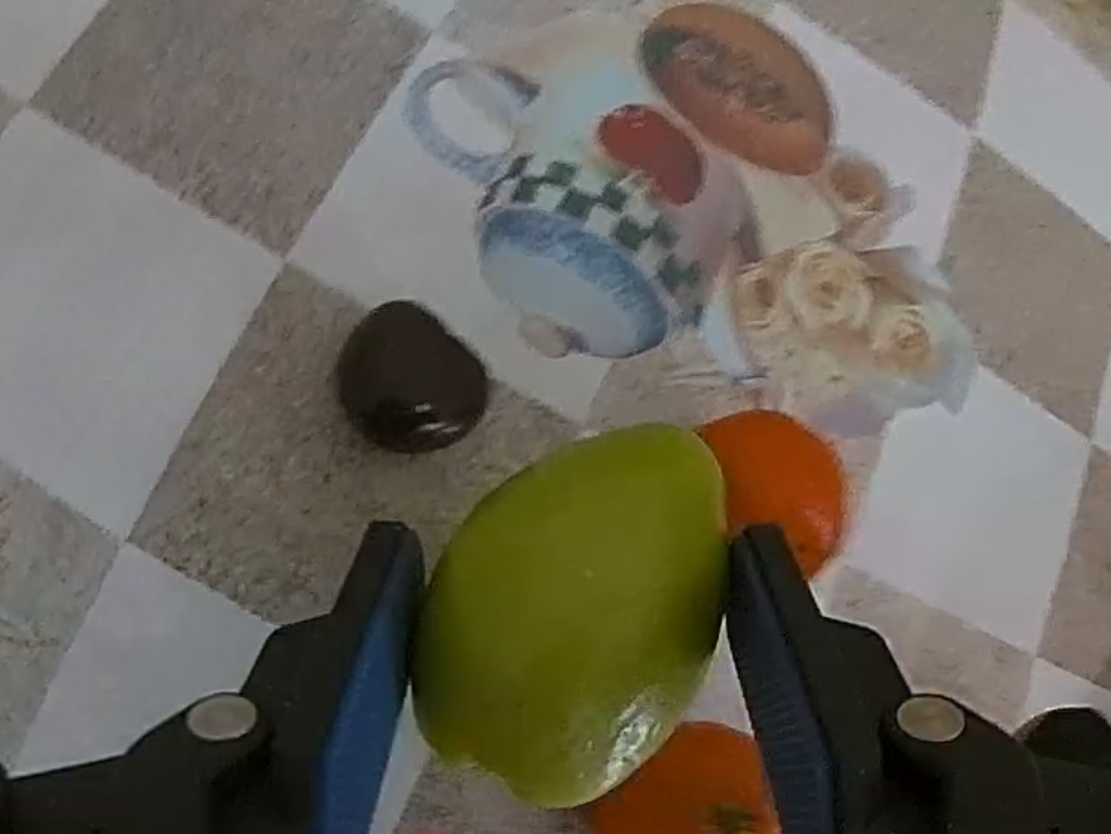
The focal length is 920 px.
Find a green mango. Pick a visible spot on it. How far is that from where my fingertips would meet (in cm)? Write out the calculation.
Where the fingertips would meet: pixel (560, 541), depth ≈ 13.1 cm
Green mango: pixel (569, 613), depth ≈ 10.7 cm
Ahead = object depth − fingertip depth = 10.7 − 13.1 = -2.4 cm
Right of the fingertips ≈ 0.1 cm
Down from the fingertips ≈ 0.3 cm
Total distance = √(ahead² + right² + down²) = √((-2.4)² + 0.1² + 0.3²) = 2.4 cm
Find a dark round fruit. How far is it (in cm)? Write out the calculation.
Pixel: (410, 394)
Edges: (353, 330), (462, 439)
Apparent size = √((462 − 353)² + (439 − 330)²) = 154 px
Real size ≈ 2.7 cm
Depth = focal length × real size ÷ apparent size = 920 × 2.7 ÷ 154 = 16.1 cm
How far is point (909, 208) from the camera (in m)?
0.223
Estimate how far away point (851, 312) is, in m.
0.209
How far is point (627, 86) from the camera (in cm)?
20.8
